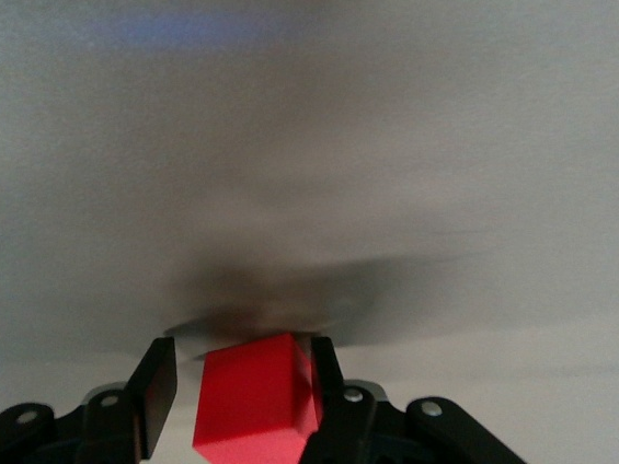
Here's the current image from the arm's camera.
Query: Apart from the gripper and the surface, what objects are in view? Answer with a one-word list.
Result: cube
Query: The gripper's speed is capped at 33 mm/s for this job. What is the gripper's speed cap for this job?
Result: The gripper's speed is capped at 33 mm/s.
Query: From the wrist camera view, how far is the red cube near (252, 397) from the fingertips?
Result: About 3.1 cm.
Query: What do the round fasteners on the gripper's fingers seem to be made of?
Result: Shiny metal
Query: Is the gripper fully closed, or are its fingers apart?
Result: Open, fingers apart
